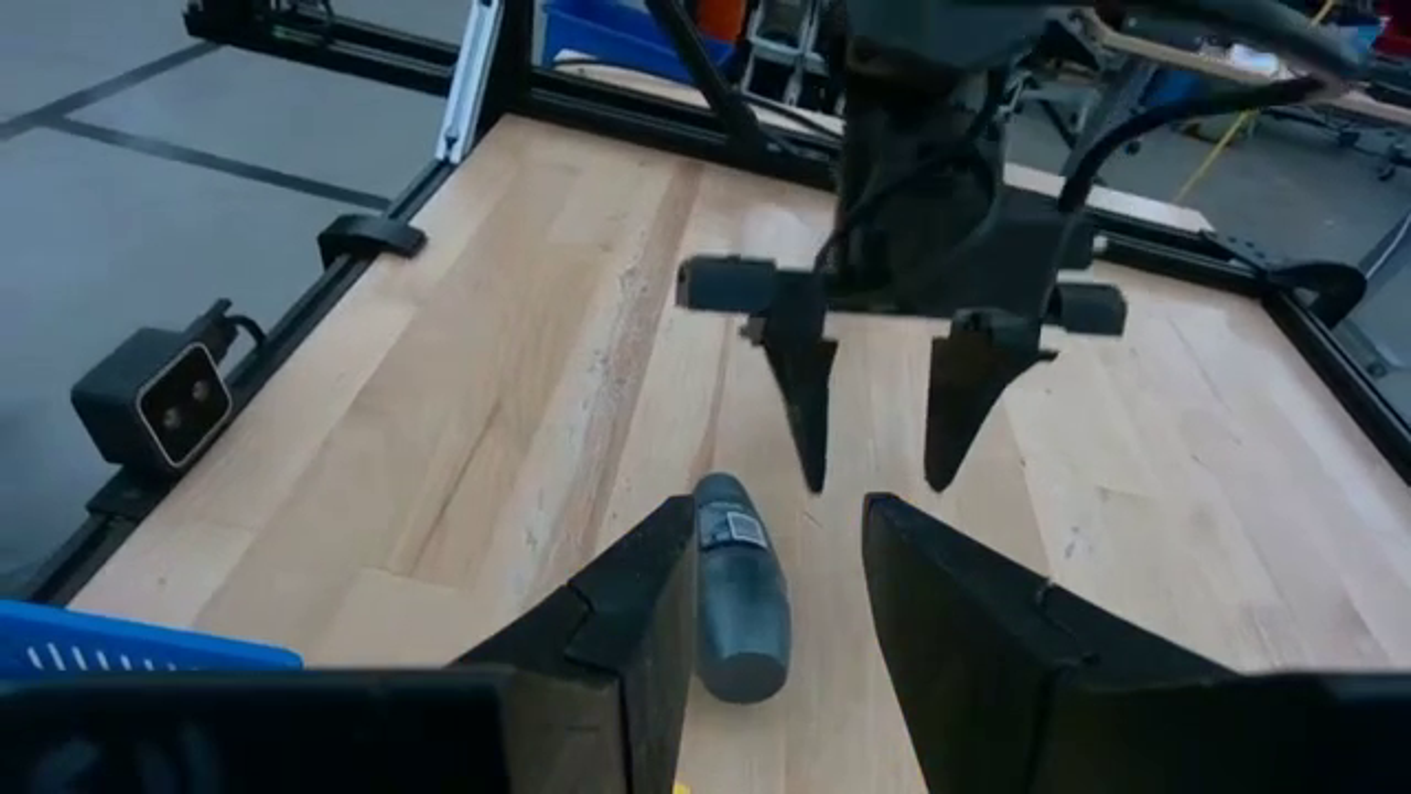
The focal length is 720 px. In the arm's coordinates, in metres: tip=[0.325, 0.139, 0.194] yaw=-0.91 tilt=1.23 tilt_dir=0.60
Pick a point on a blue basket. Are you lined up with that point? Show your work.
Blue basket: at (56, 640)
Going straight down, the gripper lands: below the image
Gap right in the image: about -0.183 m
Gap up in the image: about 0.043 m
Image right, in the arm's axes = (cos(yaw), sin(yaw)) = (cos(-0.91), sin(-0.91)) = (0.614, -0.790)
Image up, in the arm's axes = (-sin(yaw), cos(yaw)) = (0.790, 0.614)
Move = gap right * image right + gap up * image up = -0.183 * (0.614, -0.790) + 0.043 * (0.790, 0.614) = (-0.078, 0.171) m
New position = tip + move = (0.325, 0.139) + (-0.078, 0.171) = (0.247, 0.310) m
Length of the move = sqrt((-0.078)^2 + 0.171^2) = 0.188 m
Lined up (within 0.02 m)? 0.188 >= 0.02, so no
